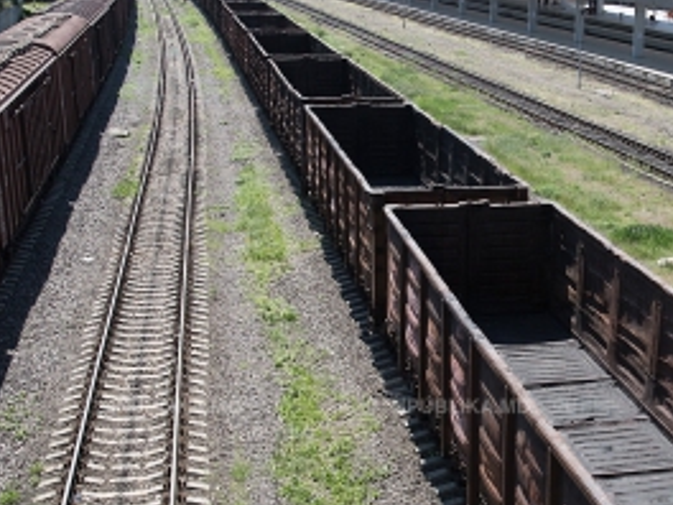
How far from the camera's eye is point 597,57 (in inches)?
2236

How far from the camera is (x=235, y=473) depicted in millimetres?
13824

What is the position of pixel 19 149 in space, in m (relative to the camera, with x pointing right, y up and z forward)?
(-6.13, 2.00, 23.96)

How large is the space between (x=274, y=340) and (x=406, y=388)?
3012 millimetres

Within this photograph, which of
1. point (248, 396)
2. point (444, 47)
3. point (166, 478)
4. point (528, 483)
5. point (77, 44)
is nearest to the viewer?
point (528, 483)

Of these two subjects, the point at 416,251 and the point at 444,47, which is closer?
the point at 416,251

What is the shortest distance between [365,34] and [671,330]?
59389 millimetres

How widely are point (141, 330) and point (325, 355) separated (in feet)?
10.5

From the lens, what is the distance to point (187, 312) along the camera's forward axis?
1922 cm

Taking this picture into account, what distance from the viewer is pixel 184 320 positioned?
1880 cm

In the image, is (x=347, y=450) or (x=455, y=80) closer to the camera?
(x=347, y=450)

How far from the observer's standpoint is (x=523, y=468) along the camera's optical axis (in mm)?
9736

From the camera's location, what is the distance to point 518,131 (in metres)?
37.1

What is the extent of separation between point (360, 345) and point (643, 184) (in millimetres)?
13655

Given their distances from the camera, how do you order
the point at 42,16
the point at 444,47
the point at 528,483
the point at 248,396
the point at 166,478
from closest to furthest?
the point at 528,483 < the point at 166,478 < the point at 248,396 < the point at 42,16 < the point at 444,47

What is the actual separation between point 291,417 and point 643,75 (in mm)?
38581

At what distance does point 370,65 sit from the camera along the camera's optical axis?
54.6 meters

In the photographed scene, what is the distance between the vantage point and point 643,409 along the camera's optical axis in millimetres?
12833

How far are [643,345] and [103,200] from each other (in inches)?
702

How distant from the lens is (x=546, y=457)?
896 centimetres

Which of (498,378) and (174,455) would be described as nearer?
(498,378)

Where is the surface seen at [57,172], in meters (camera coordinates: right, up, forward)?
(-7.05, 2.03, 31.12)

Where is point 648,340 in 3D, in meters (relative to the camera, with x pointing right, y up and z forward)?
(3.54, -0.99, 12.54)
